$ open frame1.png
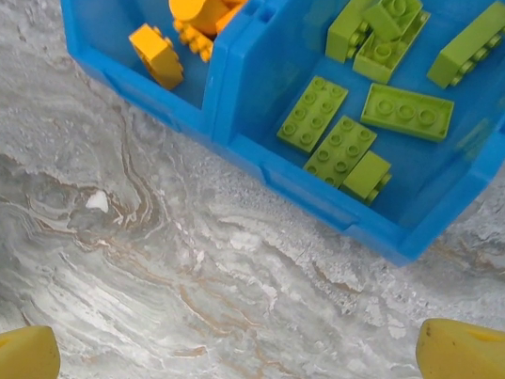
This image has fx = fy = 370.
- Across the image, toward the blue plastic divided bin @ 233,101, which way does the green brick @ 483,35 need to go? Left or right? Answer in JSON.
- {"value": "left"}
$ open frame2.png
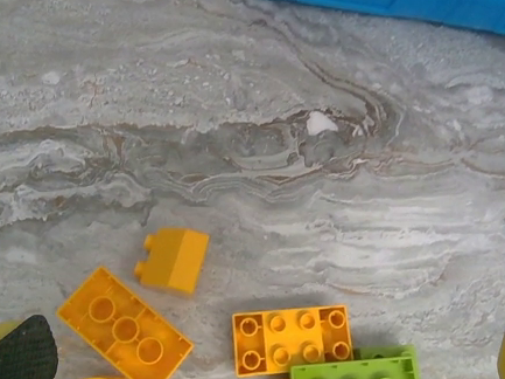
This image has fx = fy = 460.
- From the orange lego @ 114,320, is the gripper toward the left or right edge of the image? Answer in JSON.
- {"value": "right"}
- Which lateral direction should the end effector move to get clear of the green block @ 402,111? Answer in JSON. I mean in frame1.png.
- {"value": "left"}
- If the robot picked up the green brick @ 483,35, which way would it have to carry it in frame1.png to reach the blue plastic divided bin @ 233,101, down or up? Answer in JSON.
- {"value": "down"}
